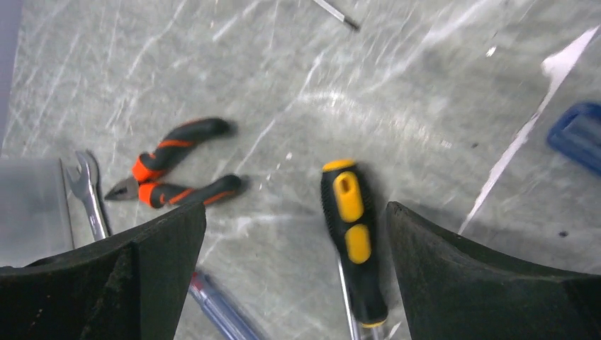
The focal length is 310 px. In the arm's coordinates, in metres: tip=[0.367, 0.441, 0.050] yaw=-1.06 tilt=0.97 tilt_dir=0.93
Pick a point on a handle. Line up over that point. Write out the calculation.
Handle: at (347, 202)
Going straight down, the gripper lands at: (326, 200)
Gap right in the picture ~ 0.023 m
Gap up in the picture ~ 0.003 m
Picture right, in the arm's axes = (cos(yaw), sin(yaw)) = (cos(-1.06), sin(-1.06)) = (0.489, -0.872)
Picture up, in the arm's axes = (-sin(yaw), cos(yaw)) = (0.872, 0.489)
Move = gap right * picture right + gap up * picture up = 0.023 * (0.489, -0.872) + 0.003 * (0.872, 0.489) = (0.014, -0.019) m
Target = tip + move = (0.367, 0.441) + (0.014, -0.019) = (0.381, 0.422) m
Length of the move = sqrt(0.014**2 + (-0.019)**2) = 0.024 m
Lined up to begin with (within 0.02 m)? 0.024 >= 0.02, so no
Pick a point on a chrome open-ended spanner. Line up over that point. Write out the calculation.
Chrome open-ended spanner: at (84, 180)
Going straight down, the gripper lands at: (326, 200)
Gap right in the picture ~ -0.257 m
Gap up in the picture ~ 0.005 m
Picture right, in the arm's axes = (cos(yaw), sin(yaw)) = (cos(-1.06), sin(-1.06)) = (0.489, -0.872)
Picture up, in the arm's axes = (-sin(yaw), cos(yaw)) = (0.872, 0.489)
Move = gap right * picture right + gap up * picture up = -0.257 * (0.489, -0.872) + 0.005 * (0.872, 0.489) = (-0.121, 0.227) m
Target = tip + move = (0.367, 0.441) + (-0.121, 0.227) = (0.246, 0.668) m
Length of the move = sqrt((-0.121)**2 + 0.227**2) = 0.257 m
Lined up to begin with (within 0.02 m)? 0.257 >= 0.02, so no
